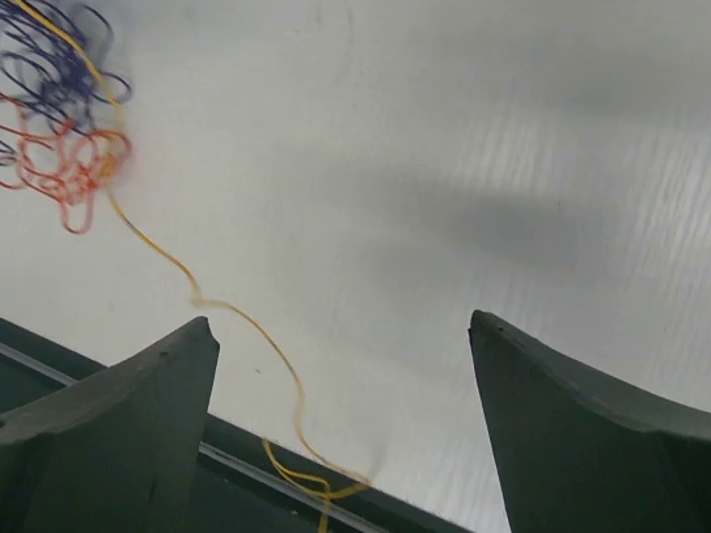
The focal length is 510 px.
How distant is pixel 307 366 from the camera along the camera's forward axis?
280 mm

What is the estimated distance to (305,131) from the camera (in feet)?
0.834

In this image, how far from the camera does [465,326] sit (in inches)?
9.48

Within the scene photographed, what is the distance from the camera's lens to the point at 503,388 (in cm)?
12.1

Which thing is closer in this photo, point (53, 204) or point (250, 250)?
point (250, 250)

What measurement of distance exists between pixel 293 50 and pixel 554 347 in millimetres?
186

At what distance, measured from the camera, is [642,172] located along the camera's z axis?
20.1 centimetres

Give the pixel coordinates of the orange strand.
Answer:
(163,252)

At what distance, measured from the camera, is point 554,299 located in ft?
0.731

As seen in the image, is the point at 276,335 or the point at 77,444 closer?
the point at 77,444

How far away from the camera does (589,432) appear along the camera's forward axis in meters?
0.078

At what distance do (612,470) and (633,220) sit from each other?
0.525 ft

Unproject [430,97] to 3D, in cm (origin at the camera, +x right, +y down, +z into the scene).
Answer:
(3.3, -7.5, 22.7)

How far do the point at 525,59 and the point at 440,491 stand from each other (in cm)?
20.9

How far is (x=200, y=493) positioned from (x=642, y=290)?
0.283 metres

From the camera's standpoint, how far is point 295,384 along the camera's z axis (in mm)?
286

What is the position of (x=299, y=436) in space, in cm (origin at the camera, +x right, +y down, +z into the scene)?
(-3.2, 9.7, 29.2)

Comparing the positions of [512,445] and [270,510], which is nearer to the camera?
[512,445]
